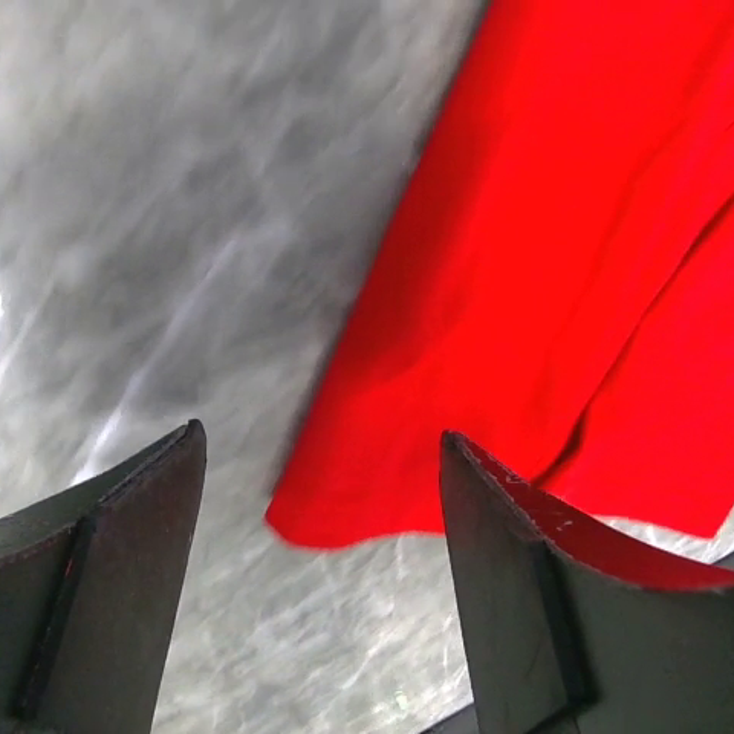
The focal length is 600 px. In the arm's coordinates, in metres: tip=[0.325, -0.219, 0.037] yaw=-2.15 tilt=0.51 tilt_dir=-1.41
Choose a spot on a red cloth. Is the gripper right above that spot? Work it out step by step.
Red cloth: pixel (603, 276)
Where the gripper would land: (290, 389)
Error right in the picture ≈ 0.099 m
Error up in the picture ≈ 0.022 m
Picture right, in the arm's axes = (cos(yaw), sin(yaw)) = (cos(-2.15), sin(-2.15)) = (-0.547, -0.837)
Picture up, in the arm's axes = (-sin(yaw), cos(yaw)) = (0.837, -0.547)
Move = error right × picture right + error up × picture up = 0.099 × (-0.547, -0.837) + 0.022 × (0.837, -0.547) = (-0.036, -0.095) m
Target = tip + move = (0.325, -0.219) + (-0.036, -0.095) = (0.289, -0.314) m
Distance to move = √((-0.036)² + (-0.095)²) = 0.102 m
Lined up (within 0.02 m)? 0.102 ≥ 0.02, so no
